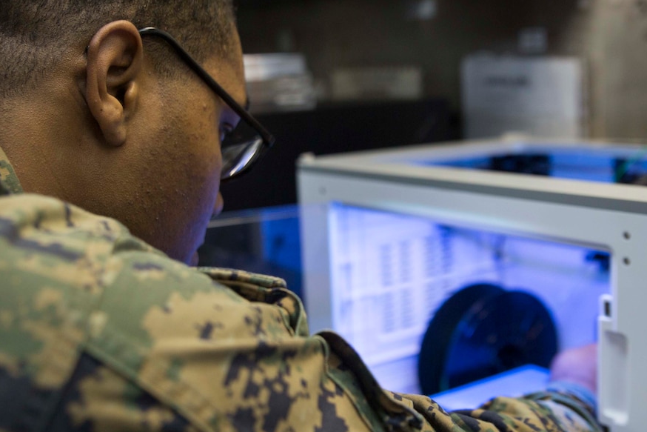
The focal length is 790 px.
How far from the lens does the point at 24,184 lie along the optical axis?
22.3 inches

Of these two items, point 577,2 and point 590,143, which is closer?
point 590,143

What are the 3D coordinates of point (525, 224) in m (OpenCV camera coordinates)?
(0.20, 0.01, 0.76)

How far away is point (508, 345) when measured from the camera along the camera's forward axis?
1.03 metres

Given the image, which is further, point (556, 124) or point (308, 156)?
point (556, 124)

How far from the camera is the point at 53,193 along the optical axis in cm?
57

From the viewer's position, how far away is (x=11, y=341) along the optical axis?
363 millimetres

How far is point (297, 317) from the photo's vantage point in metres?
0.52

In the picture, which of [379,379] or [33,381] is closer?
[33,381]

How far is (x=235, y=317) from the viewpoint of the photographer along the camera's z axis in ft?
1.43

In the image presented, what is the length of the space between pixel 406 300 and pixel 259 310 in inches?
24.7

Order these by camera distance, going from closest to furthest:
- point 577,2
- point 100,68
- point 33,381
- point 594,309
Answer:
point 33,381 → point 100,68 → point 594,309 → point 577,2

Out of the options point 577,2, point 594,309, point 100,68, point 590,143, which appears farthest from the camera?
point 577,2

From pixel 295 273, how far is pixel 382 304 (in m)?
0.14

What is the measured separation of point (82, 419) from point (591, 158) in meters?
0.89

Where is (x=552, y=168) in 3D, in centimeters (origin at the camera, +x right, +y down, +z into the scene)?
(32, -7, 107)

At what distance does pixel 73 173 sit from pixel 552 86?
1089 millimetres

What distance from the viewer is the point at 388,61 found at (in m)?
1.78

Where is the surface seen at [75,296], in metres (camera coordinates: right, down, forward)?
(-0.12, 0.04, 0.38)

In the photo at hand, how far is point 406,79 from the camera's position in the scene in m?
1.68

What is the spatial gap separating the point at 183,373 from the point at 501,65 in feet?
4.23

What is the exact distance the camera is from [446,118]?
1.56 metres

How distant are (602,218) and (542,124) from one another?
0.83 m
